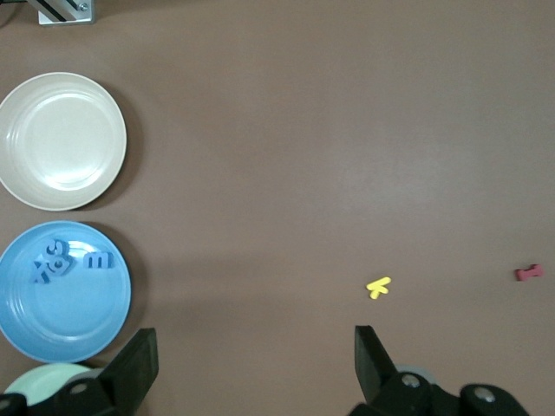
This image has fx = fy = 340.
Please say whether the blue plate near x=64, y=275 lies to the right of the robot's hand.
No
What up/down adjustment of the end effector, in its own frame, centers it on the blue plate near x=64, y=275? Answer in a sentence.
Move 74 millimeters down.
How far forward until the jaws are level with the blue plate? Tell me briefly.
About 320 millimeters.
